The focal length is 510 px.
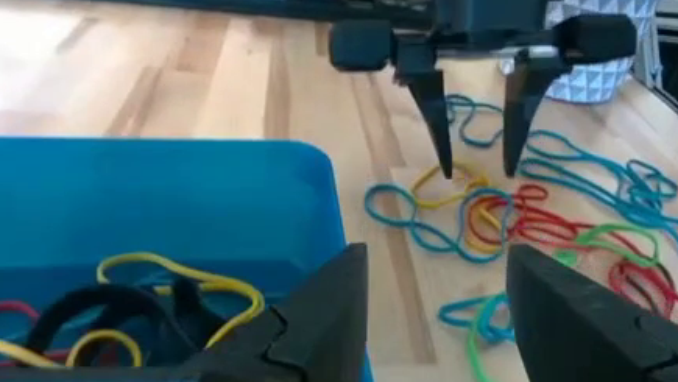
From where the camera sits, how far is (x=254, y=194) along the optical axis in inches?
9.86

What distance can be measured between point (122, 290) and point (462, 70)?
0.391m

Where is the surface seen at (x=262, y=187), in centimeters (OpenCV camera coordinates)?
(-3.6, -0.2, 24.9)

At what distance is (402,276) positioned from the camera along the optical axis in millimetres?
270

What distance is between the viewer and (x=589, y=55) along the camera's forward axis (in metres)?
0.287

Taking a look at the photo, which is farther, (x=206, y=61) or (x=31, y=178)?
(x=206, y=61)

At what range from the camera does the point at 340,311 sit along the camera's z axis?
0.245ft

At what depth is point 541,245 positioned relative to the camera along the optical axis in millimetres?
298

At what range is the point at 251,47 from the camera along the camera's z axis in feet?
1.613

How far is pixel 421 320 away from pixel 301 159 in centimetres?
9.8

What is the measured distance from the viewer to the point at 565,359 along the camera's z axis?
0.076 meters

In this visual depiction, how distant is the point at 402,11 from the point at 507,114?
0.293 m

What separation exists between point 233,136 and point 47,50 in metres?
0.199

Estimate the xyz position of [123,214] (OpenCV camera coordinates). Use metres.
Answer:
(-0.099, 0.011, 0.246)

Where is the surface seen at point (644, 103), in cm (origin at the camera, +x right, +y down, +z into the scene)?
(31.5, -9.0, 48.6)

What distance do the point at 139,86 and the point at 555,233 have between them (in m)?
0.326

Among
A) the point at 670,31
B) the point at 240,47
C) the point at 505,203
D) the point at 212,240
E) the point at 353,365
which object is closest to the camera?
the point at 353,365

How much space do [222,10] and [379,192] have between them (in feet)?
1.111

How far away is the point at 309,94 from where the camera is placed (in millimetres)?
427

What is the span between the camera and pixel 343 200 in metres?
0.317

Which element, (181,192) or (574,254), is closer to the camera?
(181,192)

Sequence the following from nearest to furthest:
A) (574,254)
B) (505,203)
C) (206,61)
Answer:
1. (574,254)
2. (505,203)
3. (206,61)

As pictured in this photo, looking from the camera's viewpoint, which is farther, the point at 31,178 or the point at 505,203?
the point at 505,203
